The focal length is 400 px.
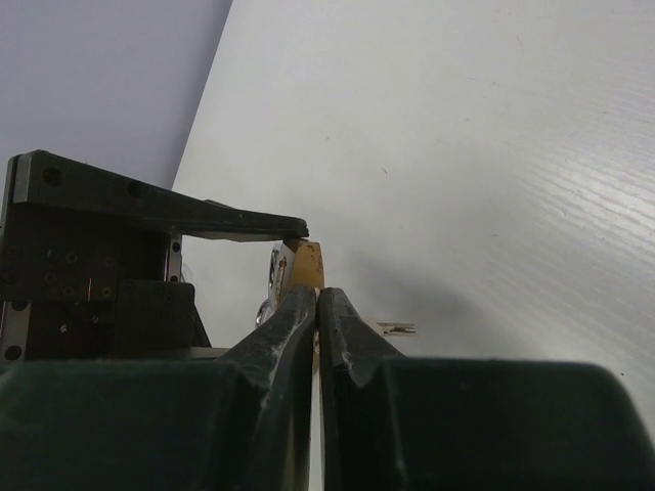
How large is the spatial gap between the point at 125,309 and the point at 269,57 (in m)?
0.410

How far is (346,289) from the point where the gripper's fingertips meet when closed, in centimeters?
18.0

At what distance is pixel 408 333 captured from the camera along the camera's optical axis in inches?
10.54

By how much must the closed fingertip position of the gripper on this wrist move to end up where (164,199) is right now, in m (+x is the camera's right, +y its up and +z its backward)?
(-0.072, 0.038, -0.036)

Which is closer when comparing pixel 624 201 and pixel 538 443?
pixel 538 443

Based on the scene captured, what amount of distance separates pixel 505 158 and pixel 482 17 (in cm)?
10.3

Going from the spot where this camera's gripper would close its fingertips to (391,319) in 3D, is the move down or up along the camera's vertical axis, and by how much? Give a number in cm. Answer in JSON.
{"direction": "down", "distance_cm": 3.6}

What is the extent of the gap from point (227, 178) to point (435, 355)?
393mm

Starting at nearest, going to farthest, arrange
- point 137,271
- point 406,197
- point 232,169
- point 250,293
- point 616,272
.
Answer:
point 616,272 → point 137,271 → point 406,197 → point 250,293 → point 232,169

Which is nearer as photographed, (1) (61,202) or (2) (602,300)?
(1) (61,202)

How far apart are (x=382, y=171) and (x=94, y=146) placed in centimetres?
59.2

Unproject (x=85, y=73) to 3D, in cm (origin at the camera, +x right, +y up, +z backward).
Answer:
(-38.2, 27.0, -63.4)

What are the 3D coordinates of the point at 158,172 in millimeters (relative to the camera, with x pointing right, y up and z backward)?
(-319, 134, -766)

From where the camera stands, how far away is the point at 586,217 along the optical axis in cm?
19.8

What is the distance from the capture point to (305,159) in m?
0.406

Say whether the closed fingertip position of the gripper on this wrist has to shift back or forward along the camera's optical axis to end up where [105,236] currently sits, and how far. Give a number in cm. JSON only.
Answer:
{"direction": "forward", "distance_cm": 4.1}

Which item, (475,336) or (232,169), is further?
(232,169)

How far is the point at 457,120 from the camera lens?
0.267 meters

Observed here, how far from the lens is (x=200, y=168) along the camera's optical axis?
0.645m

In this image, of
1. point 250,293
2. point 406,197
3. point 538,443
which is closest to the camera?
point 538,443

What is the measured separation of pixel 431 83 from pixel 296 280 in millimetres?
200

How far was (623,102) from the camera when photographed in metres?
0.193

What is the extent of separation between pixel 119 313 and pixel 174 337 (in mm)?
36

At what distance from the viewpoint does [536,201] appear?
0.715 ft

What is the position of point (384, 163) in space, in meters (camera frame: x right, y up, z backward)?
(0.047, 0.062, -0.316)

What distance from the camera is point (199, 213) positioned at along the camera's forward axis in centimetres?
19.0

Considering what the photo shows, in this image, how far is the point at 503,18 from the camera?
25.2 cm
